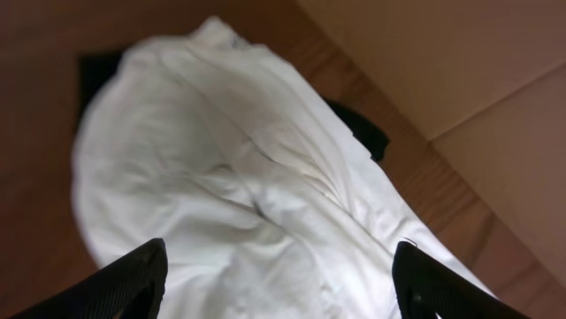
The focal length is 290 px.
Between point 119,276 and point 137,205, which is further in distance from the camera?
point 137,205

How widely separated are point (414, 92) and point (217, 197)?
225 mm

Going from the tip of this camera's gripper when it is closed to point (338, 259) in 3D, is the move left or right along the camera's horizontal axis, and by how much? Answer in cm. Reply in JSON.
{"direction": "right", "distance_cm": 4.8}

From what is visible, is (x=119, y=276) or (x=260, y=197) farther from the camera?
(x=260, y=197)

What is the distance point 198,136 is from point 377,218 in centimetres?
17.3

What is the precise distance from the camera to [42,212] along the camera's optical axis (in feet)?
0.724

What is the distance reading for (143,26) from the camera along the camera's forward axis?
28.5 cm

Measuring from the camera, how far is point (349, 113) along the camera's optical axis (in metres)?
0.278

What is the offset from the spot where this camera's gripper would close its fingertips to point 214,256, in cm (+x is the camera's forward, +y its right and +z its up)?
(12.4, -5.0, -4.0)

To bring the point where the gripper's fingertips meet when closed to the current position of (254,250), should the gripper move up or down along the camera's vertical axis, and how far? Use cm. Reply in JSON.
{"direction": "down", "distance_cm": 3.6}

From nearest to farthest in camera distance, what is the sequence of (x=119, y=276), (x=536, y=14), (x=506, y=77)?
(x=119, y=276), (x=536, y=14), (x=506, y=77)

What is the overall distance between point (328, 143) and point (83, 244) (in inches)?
8.53

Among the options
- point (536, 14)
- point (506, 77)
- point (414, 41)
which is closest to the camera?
point (536, 14)

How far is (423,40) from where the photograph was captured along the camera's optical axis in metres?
0.258

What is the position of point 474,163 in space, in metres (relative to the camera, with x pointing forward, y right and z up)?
(0.287, 0.196, -0.005)

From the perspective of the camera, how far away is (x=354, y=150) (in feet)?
0.879

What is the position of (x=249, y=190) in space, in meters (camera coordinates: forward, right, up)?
(0.236, -0.025, -0.027)

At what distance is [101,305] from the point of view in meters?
0.062

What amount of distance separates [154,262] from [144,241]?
14.7 centimetres

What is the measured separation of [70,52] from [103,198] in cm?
14.8

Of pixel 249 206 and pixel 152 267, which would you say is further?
pixel 249 206

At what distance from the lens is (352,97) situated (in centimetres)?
30.5

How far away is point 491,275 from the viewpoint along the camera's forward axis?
272 mm

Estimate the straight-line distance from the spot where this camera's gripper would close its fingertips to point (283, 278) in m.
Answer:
0.137

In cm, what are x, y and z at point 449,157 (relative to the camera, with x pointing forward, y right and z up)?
(30.2, 17.9, 0.1)

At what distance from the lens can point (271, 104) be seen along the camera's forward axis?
10.33 inches

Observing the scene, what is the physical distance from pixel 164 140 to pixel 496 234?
33.1 cm
